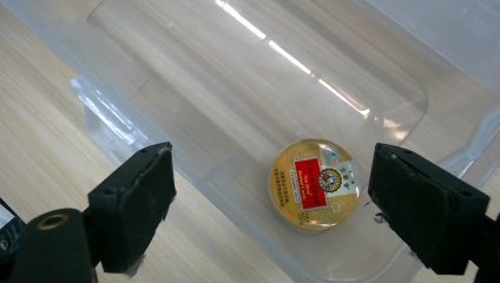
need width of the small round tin 0.068 meters
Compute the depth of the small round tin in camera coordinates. 0.193 meters
